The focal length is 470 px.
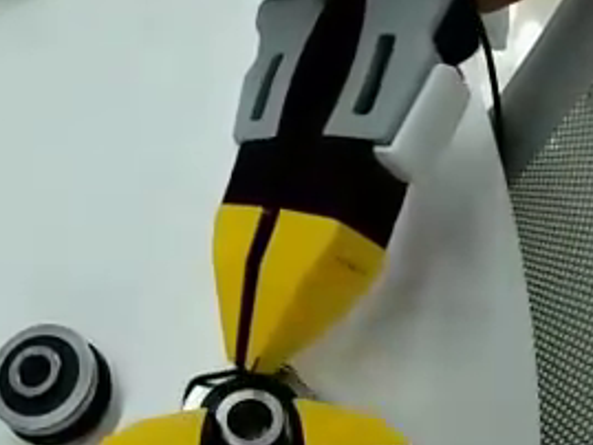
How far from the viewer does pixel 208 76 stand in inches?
12.01

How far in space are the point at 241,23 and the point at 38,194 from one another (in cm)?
23.7

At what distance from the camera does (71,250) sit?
19.5cm

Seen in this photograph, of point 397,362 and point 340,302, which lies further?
point 397,362

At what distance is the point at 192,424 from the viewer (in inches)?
4.04

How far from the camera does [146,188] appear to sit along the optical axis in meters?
0.223

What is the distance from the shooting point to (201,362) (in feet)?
0.514

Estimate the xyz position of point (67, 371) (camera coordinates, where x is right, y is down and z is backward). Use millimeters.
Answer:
(-73, 49, -132)

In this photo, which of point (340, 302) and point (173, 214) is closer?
point (340, 302)

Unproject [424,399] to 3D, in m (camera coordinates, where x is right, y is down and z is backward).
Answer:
(0.043, 0.060, -0.146)

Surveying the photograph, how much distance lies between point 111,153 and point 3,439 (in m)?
0.165

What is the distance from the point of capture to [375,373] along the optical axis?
15.4 cm

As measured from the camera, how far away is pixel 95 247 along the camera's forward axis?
19.5 cm

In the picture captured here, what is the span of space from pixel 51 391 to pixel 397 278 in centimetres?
13.4

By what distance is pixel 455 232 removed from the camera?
0.654 feet

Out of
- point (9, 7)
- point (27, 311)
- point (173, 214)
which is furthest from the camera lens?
point (9, 7)

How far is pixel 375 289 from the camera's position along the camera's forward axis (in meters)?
0.179

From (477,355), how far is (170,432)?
0.368 ft

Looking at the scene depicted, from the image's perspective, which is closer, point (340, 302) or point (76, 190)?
point (340, 302)

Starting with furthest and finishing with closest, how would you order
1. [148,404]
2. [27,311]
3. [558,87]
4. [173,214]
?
1. [558,87]
2. [173,214]
3. [27,311]
4. [148,404]

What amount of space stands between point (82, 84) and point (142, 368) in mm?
240

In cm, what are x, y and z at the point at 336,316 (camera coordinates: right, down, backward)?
(1.2, 2.7, -13.4)

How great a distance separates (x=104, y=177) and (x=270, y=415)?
0.161m
